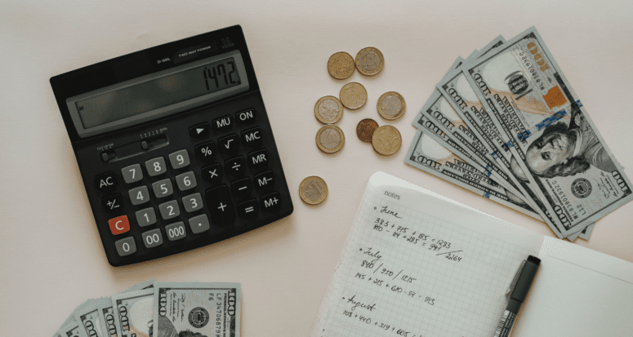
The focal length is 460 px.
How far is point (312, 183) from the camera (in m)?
0.39
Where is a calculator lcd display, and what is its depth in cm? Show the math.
Location: (157, 93)
Edge pixels: (80, 114), (237, 70)
Span in pixels = sqrt((237 - 80)^2 + (114 - 70)^2) = 163 px
True span ≈ 12.8 cm
Depth = focal length * true span / span in pixels = 460 * 12.8 / 163 = 36.1 cm
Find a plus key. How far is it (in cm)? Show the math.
Location: (220, 206)
Edge pixels: (214, 188), (228, 225)
Span in pixels = sqrt((228 - 214)^2 + (225 - 188)^2) = 40 px
True span ≈ 3.2 cm
Depth = focal length * true span / span in pixels = 460 * 3.2 / 40 = 36.8 cm
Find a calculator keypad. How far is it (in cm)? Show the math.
Location: (192, 188)
Edge pixels: (109, 223), (275, 152)
Span in pixels = sqrt((275 - 109)^2 + (223 - 152)^2) = 181 px
True span ≈ 14.4 cm
Depth = focal length * true span / span in pixels = 460 * 14.4 / 181 = 36.6 cm
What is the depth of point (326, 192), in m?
0.39
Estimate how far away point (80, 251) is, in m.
0.39
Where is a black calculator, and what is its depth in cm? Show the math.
Location: (173, 146)
Edge pixels: (129, 55), (219, 239)
Span in pixels = sqrt((219 - 129)^2 + (239 - 55)^2) = 205 px
True span ≈ 16.3 cm
Depth = focal length * true span / span in pixels = 460 * 16.3 / 205 = 36.6 cm
